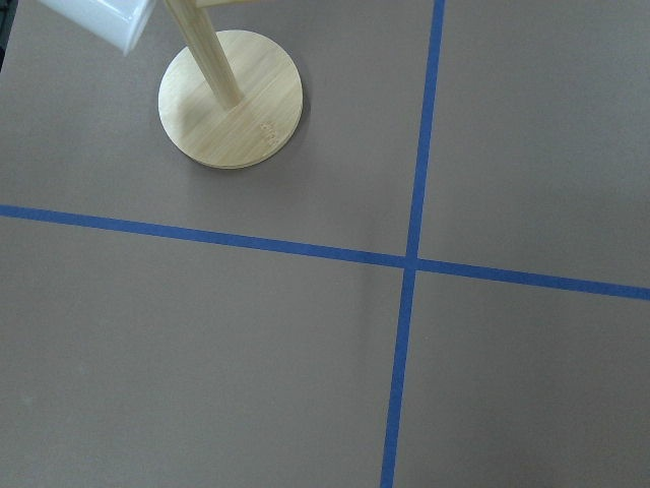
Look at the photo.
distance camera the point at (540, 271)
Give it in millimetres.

395mm

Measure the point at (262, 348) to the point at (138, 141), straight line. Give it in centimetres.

21cm

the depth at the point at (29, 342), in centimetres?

40cm

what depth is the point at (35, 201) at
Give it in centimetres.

42cm

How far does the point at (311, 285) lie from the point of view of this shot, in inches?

16in

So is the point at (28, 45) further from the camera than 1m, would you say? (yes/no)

no

